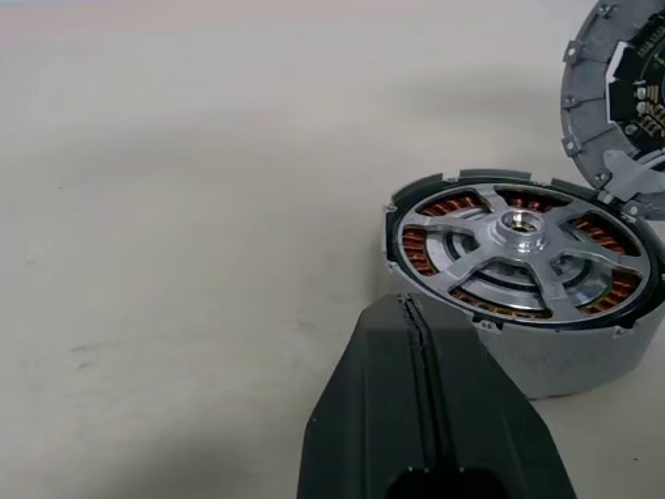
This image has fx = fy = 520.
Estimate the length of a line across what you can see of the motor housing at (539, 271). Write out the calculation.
Actual size ≈ 9.0 cm
Edge pixels: (421, 179), (643, 352)
Size in pixels = √((643 - 421)² + (352 - 179)²) = 281 px
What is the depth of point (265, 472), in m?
0.118
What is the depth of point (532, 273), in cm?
14.8
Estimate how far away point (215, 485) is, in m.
0.116
